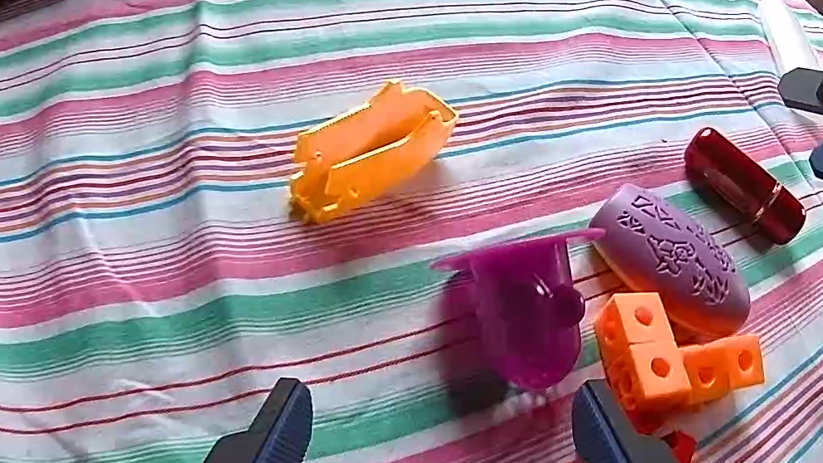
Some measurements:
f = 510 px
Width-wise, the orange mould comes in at 3.3 cm.
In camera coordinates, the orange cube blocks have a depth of 15.7 cm.
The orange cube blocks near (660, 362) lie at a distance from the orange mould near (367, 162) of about 12.1 cm.
